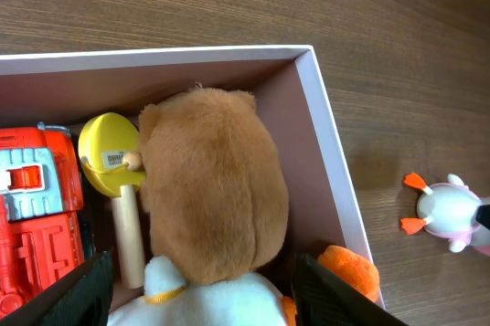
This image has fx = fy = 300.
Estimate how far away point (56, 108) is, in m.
0.15
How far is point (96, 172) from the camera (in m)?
0.16
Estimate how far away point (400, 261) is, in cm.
29.0
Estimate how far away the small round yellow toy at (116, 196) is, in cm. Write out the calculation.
True size: about 10.0 cm
Edge pixels: (103, 114), (132, 288)
Size in pixels = sqrt((132 - 103)^2 + (288 - 114)^2) = 176 px
Depth = focal length * true size / size in pixels = 300 * 10.0 / 176 = 17.0 cm
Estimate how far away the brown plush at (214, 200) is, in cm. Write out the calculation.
True size: about 9.6 cm
Edge pixels: (192, 90), (231, 278)
Size in pixels = sqrt((231 - 192)^2 + (278 - 90)^2) = 192 px
Depth = focal length * true size / size in pixels = 300 * 9.6 / 192 = 15.0 cm
